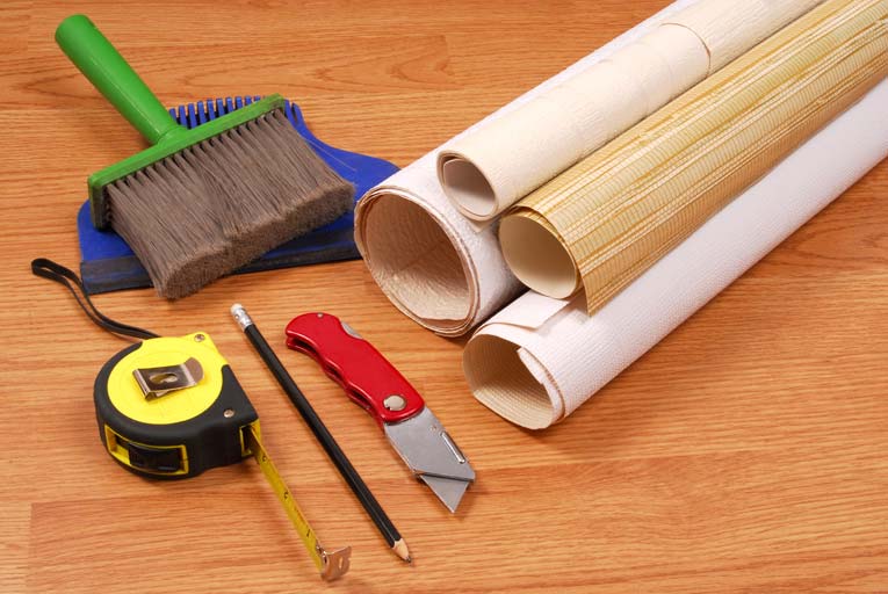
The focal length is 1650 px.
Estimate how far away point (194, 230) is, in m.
0.92
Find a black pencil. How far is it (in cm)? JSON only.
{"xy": [322, 435], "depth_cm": 85.7}
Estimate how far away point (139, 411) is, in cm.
82.8
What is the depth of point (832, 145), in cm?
97.2
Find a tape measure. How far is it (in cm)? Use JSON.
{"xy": [180, 411], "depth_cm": 83.0}
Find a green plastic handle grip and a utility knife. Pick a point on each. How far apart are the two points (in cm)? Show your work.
Green plastic handle grip: pixel (115, 78), depth ≈ 97.7 cm
Utility knife: pixel (387, 403), depth ≈ 86.7 cm
Gap across the image ≈ 24.7 cm
Depth gap = 97.7 − 86.7 = 11.0 cm
Total distance = √(gap across the image² + depth gap²) = √(24.7² + 11.0²) = 27.0 cm
